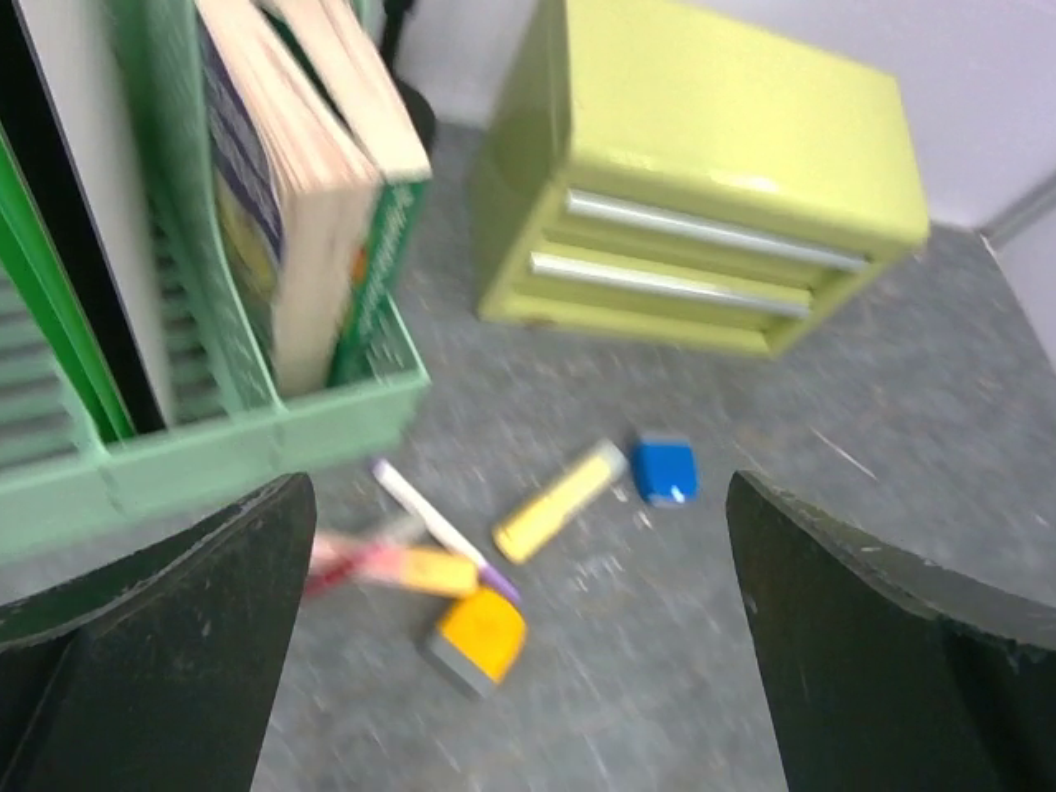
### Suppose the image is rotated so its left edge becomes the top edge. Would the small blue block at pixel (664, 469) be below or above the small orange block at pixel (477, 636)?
below

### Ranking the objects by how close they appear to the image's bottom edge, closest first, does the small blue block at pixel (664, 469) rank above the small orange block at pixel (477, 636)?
no

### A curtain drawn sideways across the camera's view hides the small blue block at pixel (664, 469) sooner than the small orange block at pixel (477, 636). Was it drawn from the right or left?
right

